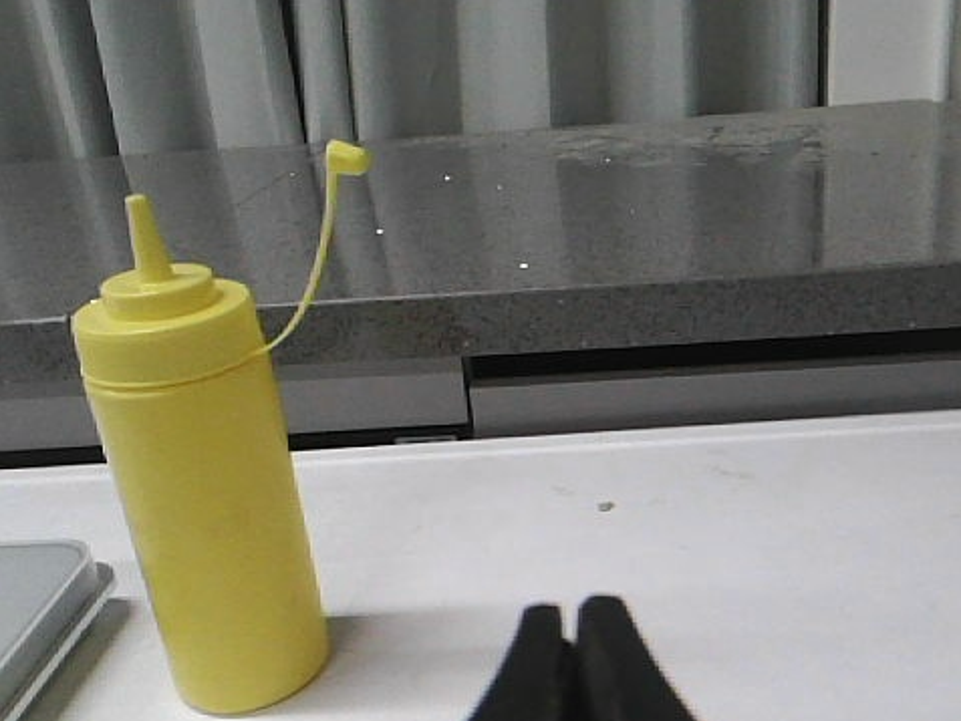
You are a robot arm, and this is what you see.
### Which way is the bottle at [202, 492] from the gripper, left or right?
left

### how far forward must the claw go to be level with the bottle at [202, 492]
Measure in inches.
8.7

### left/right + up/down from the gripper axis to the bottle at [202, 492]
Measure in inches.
left 5.3, then down 3.2

